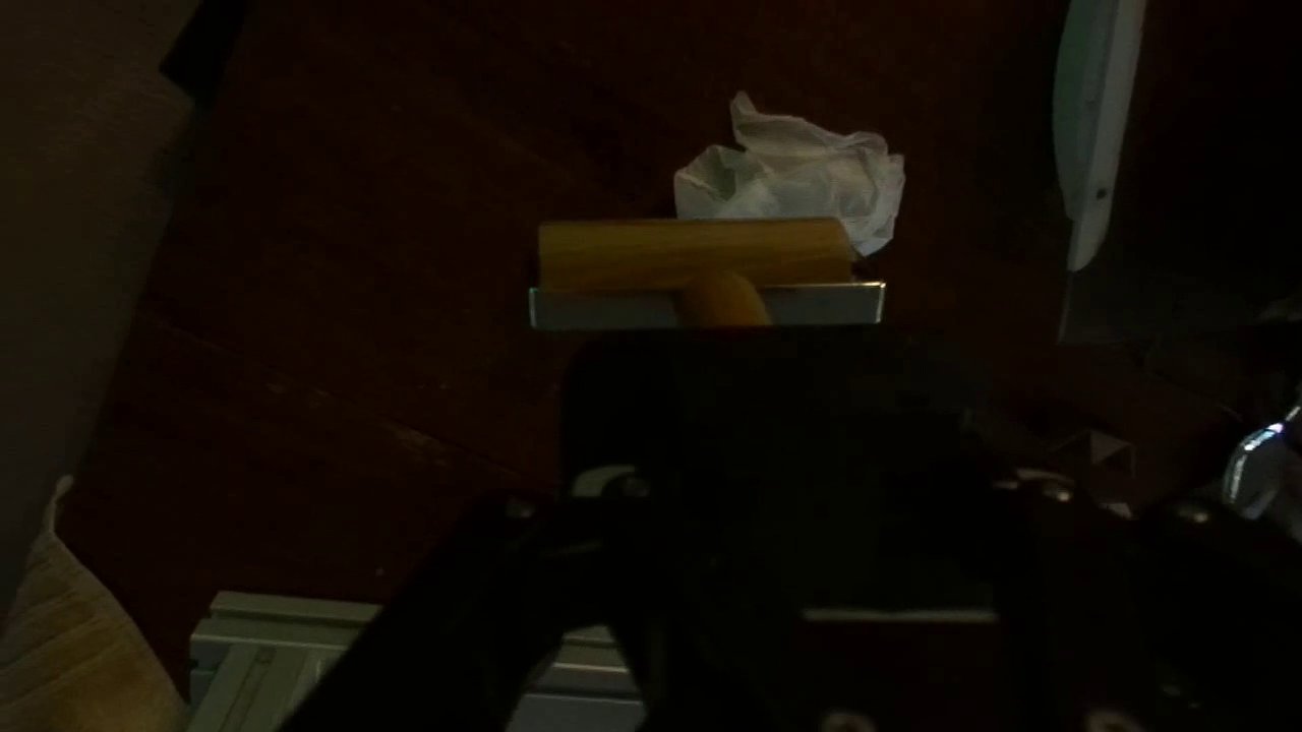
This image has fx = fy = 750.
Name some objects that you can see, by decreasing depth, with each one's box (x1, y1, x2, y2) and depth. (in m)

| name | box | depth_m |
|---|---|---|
| beige cloth | [0, 478, 188, 732] | 0.412 |
| crumpled white tissue | [674, 92, 904, 256] | 0.367 |

